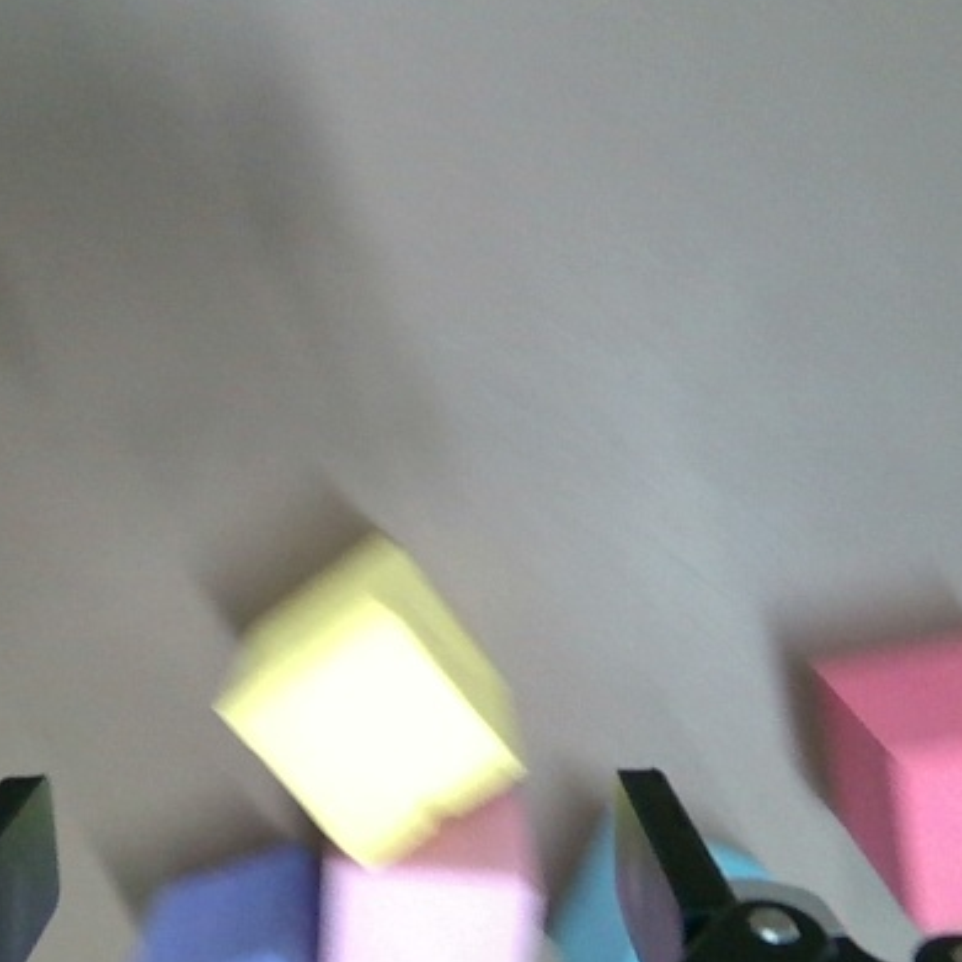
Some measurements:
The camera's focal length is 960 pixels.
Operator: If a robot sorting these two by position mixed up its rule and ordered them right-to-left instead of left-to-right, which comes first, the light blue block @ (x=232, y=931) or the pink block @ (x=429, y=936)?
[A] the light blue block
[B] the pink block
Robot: [B]
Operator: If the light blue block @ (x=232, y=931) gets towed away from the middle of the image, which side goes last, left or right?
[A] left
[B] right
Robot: [B]
